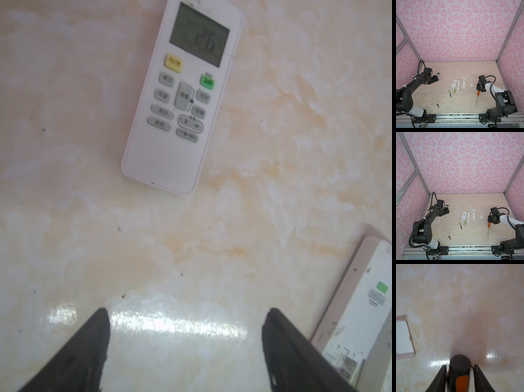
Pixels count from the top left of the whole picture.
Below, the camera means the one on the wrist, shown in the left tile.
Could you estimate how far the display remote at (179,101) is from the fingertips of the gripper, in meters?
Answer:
I'd put it at 0.124 meters.
